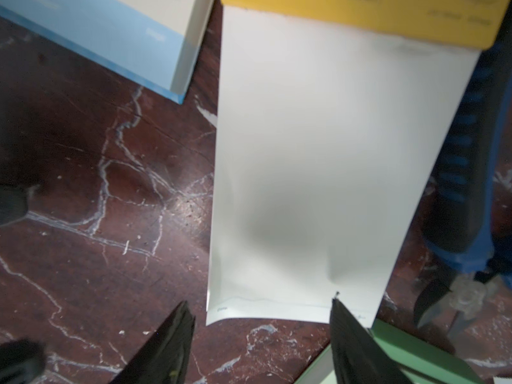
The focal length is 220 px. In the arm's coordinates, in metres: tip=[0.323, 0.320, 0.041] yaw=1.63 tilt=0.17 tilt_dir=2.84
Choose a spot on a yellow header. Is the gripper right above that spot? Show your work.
Yellow header: pixel (461, 22)
Spot straight below the gripper: (258, 274)
Gap right in the image ≈ 0.067 m
Gap up in the image ≈ 0.105 m
Image right, in the arm's axes = (cos(yaw), sin(yaw)) = (cos(1.63), sin(1.63)) = (-0.059, 0.998)
Image up, in the arm's axes = (-sin(yaw), cos(yaw)) = (-0.998, -0.059)
Move = gap right × image right + gap up × image up = 0.067 × (-0.059, 0.998) + 0.105 × (-0.998, -0.059) = (-0.109, 0.061) m
Target = tip + move = (0.323, 0.320) + (-0.109, 0.061) = (0.214, 0.381) m
Distance to move = √((-0.109)² + 0.061²) = 0.125 m
Lined up (within 0.02 m)? 0.125 ≥ 0.02, so no
